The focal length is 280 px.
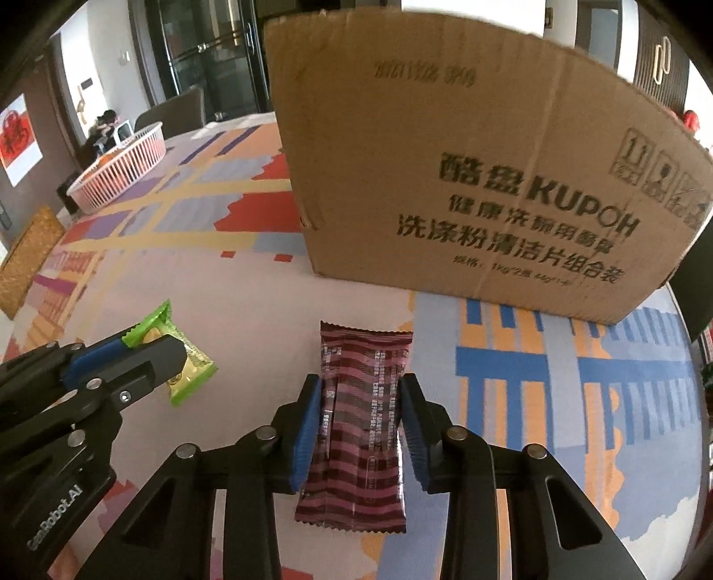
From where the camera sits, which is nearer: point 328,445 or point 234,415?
point 328,445

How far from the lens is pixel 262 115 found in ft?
1.49

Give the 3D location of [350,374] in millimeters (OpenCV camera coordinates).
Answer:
(-4, 29, 115)

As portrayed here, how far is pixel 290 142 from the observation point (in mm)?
96

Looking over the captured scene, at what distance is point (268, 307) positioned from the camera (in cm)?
16.7

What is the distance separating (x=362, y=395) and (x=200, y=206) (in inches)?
10.42

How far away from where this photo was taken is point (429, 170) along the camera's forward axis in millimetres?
95

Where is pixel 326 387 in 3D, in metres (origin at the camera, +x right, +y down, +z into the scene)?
(-0.014, 0.033, 0.112)

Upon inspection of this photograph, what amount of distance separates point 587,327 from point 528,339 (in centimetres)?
5.7

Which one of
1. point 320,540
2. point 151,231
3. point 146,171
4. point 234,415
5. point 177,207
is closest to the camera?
point 320,540

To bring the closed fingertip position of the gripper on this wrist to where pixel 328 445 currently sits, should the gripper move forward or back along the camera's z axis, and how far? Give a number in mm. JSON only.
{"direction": "back", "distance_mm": 32}

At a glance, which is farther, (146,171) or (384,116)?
(146,171)

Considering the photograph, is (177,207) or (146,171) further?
(146,171)

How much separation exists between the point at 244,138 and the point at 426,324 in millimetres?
433

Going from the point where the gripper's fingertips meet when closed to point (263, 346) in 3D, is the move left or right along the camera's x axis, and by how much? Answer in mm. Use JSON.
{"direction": "left", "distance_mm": 57}

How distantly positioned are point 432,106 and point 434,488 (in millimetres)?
118

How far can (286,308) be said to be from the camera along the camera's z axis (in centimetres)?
16.6

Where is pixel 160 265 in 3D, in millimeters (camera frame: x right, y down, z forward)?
(-182, -38, 199)

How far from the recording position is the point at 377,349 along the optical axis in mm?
123

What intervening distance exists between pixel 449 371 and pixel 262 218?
19.3 cm

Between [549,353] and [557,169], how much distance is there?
0.363 feet

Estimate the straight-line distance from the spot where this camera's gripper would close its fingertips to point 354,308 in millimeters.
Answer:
49

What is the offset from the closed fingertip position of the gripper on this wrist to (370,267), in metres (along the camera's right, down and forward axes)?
(0.005, -0.060, 0.027)

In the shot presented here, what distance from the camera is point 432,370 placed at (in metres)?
0.14

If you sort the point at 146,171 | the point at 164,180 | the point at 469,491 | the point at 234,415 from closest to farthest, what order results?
the point at 469,491 < the point at 234,415 < the point at 164,180 < the point at 146,171

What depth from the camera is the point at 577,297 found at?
0.424 feet

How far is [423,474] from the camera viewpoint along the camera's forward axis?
68mm
